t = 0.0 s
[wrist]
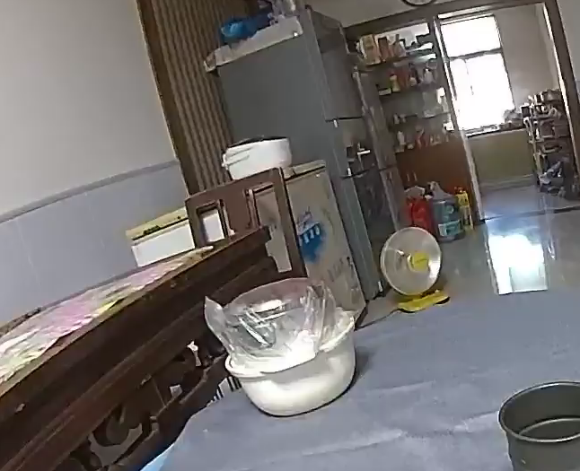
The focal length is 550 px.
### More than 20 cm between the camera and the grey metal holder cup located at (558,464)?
Yes.

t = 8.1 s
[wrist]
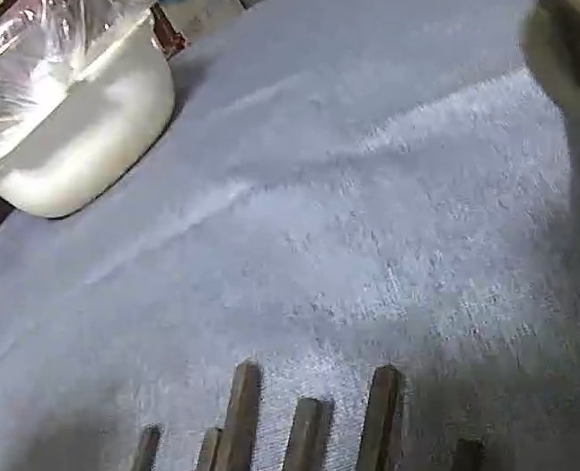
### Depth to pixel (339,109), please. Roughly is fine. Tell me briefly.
The camera is separated from pixel (339,109) by 29 cm.

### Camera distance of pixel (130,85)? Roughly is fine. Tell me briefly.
The camera is separated from pixel (130,85) by 37 cm.

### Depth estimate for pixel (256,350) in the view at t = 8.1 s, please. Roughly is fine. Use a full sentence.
Along the camera's viewing axis, pixel (256,350) in the view at t = 8.1 s is 19 cm out.

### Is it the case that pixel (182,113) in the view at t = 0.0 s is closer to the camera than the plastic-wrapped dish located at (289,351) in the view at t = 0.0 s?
No.

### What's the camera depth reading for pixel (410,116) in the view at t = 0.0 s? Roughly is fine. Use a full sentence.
By my estimate, pixel (410,116) in the view at t = 0.0 s is 467 cm from the camera.

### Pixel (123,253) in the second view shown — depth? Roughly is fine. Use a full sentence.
Pixel (123,253) in the second view shown sits 30 cm from the camera.

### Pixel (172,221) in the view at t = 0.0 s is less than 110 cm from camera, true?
No.

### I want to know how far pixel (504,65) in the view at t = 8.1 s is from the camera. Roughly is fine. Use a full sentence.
The range from the camera to pixel (504,65) in the view at t = 8.1 s is 25 cm.

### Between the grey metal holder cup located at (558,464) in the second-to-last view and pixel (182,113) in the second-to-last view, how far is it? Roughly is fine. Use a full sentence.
The grey metal holder cup located at (558,464) in the second-to-last view lies at a distance from pixel (182,113) in the second-to-last view of about 285 cm.

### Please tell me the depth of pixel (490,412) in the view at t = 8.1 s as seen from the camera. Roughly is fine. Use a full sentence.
The scene depth at pixel (490,412) in the view at t = 8.1 s is 13 cm.

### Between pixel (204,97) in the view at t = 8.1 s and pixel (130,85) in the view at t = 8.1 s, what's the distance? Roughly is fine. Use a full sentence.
The straight-line distance between pixel (204,97) in the view at t = 8.1 s and pixel (130,85) in the view at t = 8.1 s is 6 cm.

